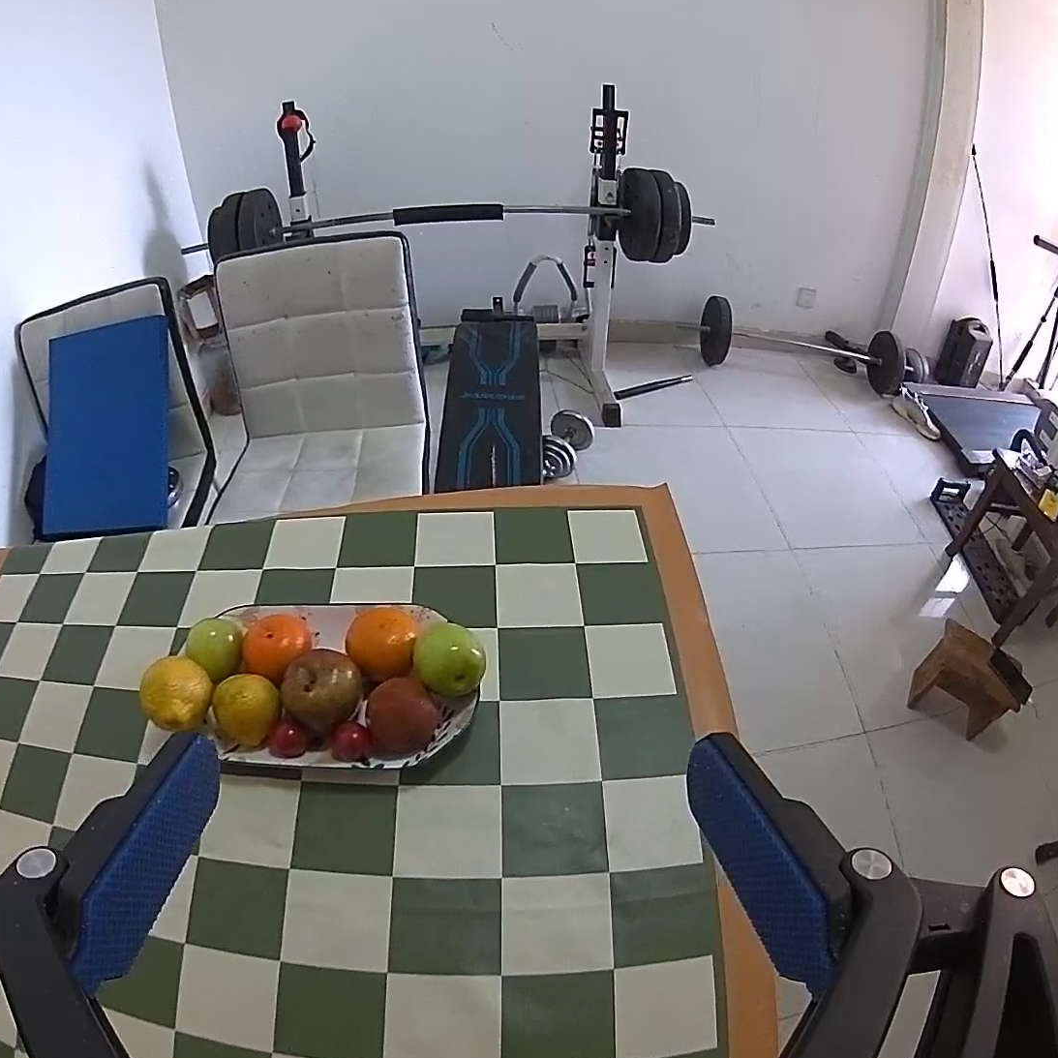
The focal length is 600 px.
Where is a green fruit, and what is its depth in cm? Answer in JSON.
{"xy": [446, 655], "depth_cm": 44.8}
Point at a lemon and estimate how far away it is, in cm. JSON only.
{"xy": [177, 690], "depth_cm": 42.4}
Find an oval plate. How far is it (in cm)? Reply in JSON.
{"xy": [328, 620], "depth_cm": 53.5}
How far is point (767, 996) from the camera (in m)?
0.306
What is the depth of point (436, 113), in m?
1.633
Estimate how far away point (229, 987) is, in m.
0.339
